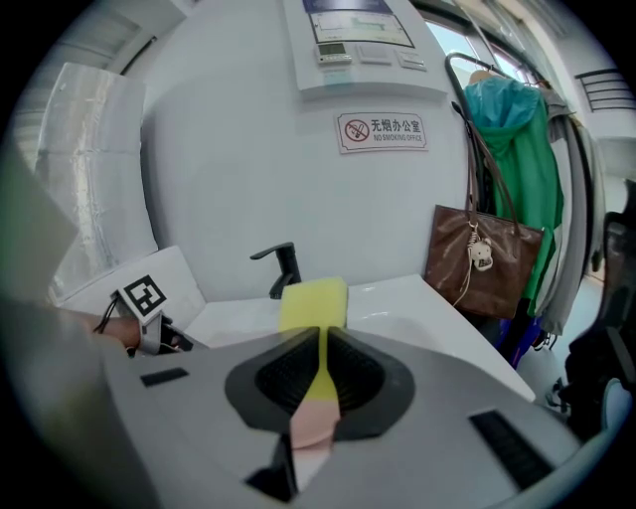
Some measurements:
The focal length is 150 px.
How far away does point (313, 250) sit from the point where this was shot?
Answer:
417 millimeters
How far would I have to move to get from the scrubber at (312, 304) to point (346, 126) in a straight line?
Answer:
431 millimeters
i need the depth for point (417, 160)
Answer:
335 millimeters
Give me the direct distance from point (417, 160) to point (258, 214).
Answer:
468 millimeters
